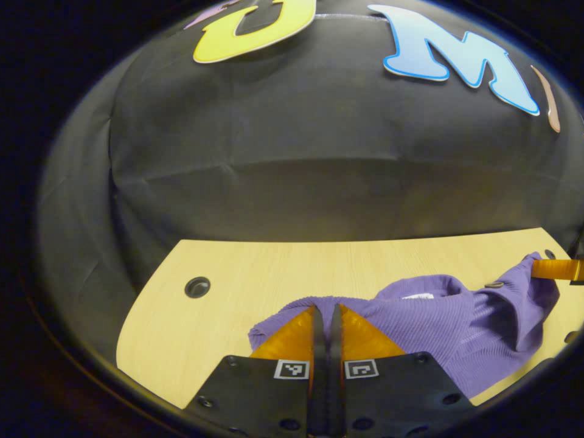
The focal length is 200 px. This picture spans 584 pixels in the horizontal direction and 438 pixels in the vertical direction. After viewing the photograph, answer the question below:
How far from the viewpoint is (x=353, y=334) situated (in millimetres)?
91

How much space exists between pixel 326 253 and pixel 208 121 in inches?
15.40

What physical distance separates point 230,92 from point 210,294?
42.0 cm

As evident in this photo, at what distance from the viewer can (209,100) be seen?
307 millimetres

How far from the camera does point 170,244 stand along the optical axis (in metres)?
0.56

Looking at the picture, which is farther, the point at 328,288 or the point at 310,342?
the point at 328,288

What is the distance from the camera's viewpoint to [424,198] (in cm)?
30.6

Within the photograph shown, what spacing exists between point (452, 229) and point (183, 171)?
64.8cm

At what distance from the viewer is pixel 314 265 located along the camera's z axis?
1.108ft

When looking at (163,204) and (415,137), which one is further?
(163,204)

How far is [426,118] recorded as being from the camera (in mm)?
226

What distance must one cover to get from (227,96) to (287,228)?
337mm

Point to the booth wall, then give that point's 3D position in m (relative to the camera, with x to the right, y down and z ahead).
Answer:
[326, 152], at (0.056, -0.130, 0.310)

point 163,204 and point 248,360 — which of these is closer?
point 248,360

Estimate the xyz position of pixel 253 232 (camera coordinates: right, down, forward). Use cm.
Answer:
(-8.7, 3.4, 42.9)

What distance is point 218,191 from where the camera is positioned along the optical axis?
0.40 metres

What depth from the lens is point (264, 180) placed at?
0.36 meters

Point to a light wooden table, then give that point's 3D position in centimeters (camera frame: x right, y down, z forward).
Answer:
(229, 267), at (-12.4, 10.5, 35.4)

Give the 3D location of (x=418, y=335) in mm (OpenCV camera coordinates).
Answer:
(93, 103, 100)
